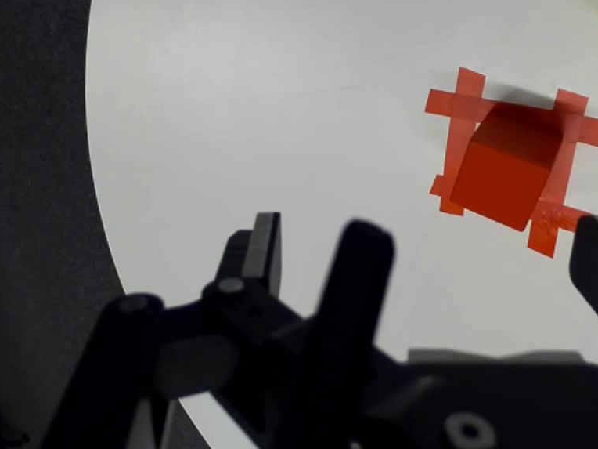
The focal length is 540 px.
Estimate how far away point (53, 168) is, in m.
2.209
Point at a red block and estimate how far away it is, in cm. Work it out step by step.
Location: (513, 148)
Edge pixels: (469, 144), (548, 177)
Span in pixels = sqrt((548 - 469)**2 + (177 - 144)**2) = 86 px
Real span ~ 4.8 cm
Distance from the camera = focal length * real span / span in pixels = 540 * 4.8 / 86 = 30.1 cm
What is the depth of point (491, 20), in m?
0.341
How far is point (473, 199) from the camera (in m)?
0.340
